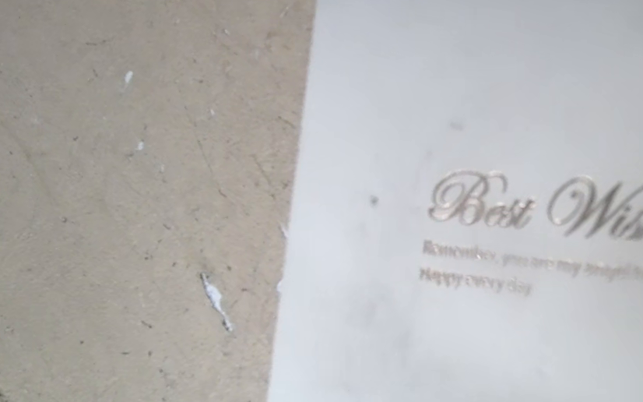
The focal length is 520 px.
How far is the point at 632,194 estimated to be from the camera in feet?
0.217

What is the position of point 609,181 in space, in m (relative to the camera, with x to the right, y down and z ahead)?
(0.041, -0.003, 0.068)

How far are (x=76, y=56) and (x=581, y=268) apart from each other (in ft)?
0.564

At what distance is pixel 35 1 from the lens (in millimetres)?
208

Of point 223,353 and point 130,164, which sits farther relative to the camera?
point 130,164

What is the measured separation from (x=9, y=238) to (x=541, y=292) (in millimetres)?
181

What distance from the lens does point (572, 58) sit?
0.075 meters

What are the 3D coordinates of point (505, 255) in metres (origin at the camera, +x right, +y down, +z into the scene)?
(0.028, 0.007, 0.075)

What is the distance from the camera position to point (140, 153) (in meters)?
0.173

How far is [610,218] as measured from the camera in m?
0.067

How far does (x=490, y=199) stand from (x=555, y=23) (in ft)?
0.088

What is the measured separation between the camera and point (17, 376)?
18.9 centimetres

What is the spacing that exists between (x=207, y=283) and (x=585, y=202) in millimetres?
109

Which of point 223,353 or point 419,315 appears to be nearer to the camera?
point 419,315

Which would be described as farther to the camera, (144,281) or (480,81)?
(144,281)

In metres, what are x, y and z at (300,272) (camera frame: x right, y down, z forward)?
(-0.003, 0.012, 0.095)

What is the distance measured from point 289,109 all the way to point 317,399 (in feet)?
0.256

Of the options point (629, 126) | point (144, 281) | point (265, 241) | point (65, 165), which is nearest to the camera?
point (629, 126)

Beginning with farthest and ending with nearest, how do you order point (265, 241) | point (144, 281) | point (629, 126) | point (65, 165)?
1. point (65, 165)
2. point (144, 281)
3. point (265, 241)
4. point (629, 126)

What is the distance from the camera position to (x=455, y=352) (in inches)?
3.00

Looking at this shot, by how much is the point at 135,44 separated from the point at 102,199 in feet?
0.142

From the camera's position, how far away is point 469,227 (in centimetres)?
7.9

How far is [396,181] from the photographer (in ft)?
0.289
